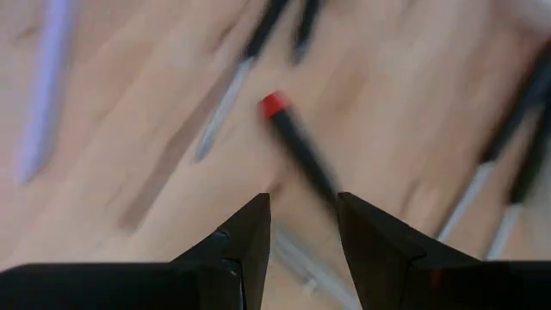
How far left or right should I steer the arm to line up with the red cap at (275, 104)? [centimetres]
1.2 cm left

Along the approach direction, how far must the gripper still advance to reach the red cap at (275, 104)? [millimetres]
About 46 mm

